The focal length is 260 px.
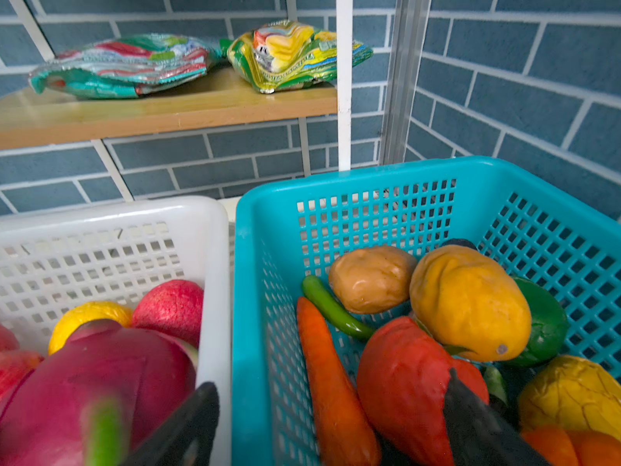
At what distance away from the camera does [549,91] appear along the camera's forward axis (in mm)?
221

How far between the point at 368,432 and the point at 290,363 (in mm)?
60

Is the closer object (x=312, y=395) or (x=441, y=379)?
(x=441, y=379)

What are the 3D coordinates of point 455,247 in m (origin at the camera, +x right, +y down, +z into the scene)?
(0.111, 0.011, 0.193)

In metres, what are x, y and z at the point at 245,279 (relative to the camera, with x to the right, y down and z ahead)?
(-0.037, 0.026, 0.154)

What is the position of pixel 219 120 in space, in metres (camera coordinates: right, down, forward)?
(-0.070, -0.082, 0.214)

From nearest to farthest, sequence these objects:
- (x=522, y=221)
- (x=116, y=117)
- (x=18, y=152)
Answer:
(x=116, y=117), (x=522, y=221), (x=18, y=152)

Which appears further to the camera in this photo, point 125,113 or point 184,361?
point 125,113

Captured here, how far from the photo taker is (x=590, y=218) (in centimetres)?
18.4

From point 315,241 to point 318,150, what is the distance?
0.807 ft

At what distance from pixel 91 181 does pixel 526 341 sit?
53.4cm

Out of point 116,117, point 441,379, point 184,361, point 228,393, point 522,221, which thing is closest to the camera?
point 228,393

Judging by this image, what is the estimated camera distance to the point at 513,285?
0.506 feet

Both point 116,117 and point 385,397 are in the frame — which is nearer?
point 385,397

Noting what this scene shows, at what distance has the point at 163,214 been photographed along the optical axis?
0.725ft

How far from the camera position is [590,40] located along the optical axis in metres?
0.189

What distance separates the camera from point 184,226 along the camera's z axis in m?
0.225

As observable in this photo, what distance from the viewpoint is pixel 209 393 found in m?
0.083

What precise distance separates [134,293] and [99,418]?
0.145m

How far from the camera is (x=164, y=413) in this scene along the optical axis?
0.424 feet

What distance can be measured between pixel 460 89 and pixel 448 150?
0.069 metres

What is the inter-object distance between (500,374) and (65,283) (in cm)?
36.3

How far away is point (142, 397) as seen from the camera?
0.414 feet
